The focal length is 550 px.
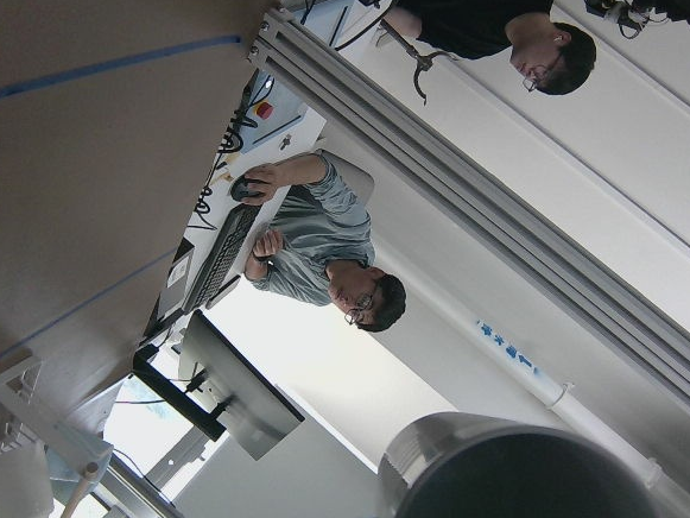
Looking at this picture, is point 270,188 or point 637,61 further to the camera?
point 637,61

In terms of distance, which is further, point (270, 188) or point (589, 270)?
point (270, 188)

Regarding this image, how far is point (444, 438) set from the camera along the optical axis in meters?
0.206

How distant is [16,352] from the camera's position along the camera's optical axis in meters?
0.680

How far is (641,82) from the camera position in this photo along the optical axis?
85.24 inches

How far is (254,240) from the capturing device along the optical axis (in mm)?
1714

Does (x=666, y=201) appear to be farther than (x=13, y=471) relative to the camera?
Yes

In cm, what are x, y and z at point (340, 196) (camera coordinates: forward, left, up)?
(153.0, 1.3, 17.3)

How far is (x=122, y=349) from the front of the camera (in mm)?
1024

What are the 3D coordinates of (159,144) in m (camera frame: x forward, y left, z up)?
(0.618, 0.207, 0.128)

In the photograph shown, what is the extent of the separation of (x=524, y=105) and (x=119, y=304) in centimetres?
205.9

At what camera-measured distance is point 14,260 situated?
0.544 metres

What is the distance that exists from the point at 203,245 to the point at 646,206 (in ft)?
6.403

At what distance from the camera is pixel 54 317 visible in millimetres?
703

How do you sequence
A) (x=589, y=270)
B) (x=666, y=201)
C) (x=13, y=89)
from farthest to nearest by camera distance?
(x=666, y=201) → (x=589, y=270) → (x=13, y=89)

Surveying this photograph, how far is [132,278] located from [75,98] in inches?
16.31

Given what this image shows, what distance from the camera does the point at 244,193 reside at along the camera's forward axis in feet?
4.007

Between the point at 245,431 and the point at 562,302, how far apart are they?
3.185 ft

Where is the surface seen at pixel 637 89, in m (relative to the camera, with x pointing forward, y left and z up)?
(2.186, -1.161, 0.673)

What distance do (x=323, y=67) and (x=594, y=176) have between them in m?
2.126

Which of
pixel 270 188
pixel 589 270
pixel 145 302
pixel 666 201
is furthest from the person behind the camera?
pixel 666 201

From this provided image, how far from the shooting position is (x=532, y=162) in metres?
2.506

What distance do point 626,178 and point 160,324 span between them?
6.577ft
